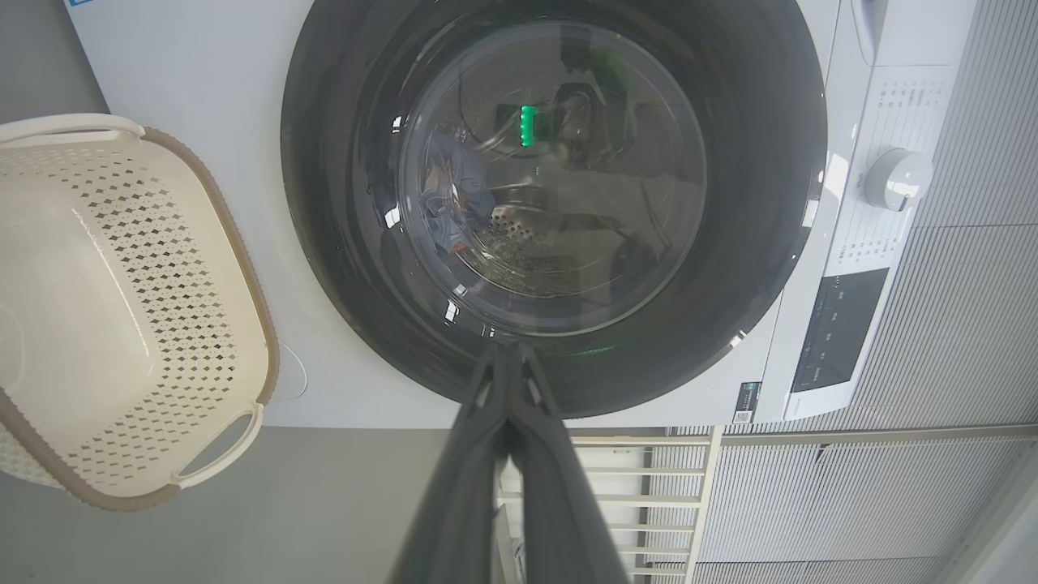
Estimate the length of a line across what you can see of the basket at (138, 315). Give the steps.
Physical size ≈ 29.9 cm
Edge pixels: (138, 126), (138, 508)
Size in pixels = 508 - 126 = 382 px
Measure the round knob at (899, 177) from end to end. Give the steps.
Physical size ≈ 5.6 cm
Edge pixels: (892, 210), (905, 150)
Size in pixels = √((905 - 892)² + (210 - 150)²) = 61 px
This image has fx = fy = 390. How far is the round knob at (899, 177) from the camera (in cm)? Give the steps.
Distance from the camera = focal length × physical size / size in pixels = 390 × 5.6 / 61 = 35.8 cm
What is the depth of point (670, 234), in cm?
37.2
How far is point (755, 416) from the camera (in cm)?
45.2
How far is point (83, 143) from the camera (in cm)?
27.4
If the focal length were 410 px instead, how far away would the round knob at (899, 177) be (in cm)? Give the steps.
Distance from the camera = focal length × physical size / size in pixels = 410 × 5.6 / 61 = 37.6 cm
